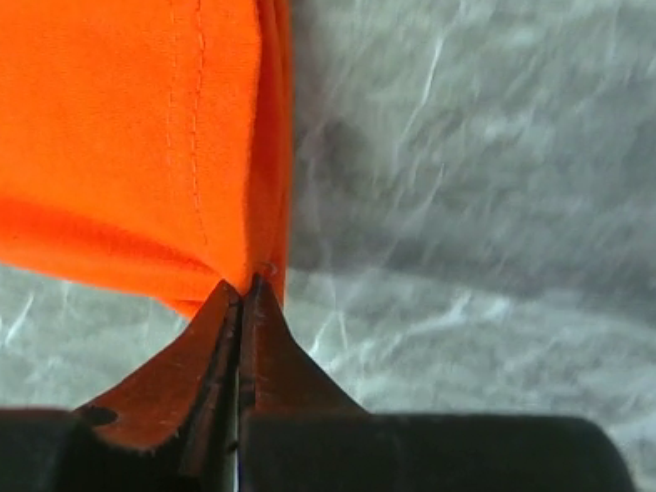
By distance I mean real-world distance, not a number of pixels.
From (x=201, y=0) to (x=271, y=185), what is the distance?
0.139 ft

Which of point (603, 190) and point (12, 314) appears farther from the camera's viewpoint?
point (12, 314)

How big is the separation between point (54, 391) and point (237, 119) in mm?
148

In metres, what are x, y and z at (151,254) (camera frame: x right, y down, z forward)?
(-0.044, 0.002, 0.162)

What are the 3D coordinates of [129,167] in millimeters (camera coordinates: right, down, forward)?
(-46, -18, 149)

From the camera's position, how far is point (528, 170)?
5.46 inches

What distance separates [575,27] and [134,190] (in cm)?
9.9

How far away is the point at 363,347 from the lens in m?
0.180

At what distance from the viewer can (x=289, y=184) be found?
0.151 meters

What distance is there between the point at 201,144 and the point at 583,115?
0.077 meters

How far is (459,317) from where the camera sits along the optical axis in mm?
166

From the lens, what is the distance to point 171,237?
15.7 centimetres

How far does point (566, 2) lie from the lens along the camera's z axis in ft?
0.385

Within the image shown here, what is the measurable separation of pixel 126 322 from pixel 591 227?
13.3 cm

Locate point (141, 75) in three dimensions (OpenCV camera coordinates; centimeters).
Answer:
(-4.0, -3.6, 13.6)

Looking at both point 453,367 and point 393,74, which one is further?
point 453,367

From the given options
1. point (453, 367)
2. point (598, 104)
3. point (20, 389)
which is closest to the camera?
point (598, 104)

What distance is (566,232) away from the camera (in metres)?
0.145

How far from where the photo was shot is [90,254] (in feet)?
0.539

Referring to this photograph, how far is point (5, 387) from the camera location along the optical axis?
9.36 inches

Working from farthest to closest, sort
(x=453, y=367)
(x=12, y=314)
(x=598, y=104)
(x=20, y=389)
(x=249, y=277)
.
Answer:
1. (x=20, y=389)
2. (x=12, y=314)
3. (x=453, y=367)
4. (x=249, y=277)
5. (x=598, y=104)

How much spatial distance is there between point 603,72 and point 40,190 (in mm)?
130

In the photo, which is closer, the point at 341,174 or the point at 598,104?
the point at 598,104
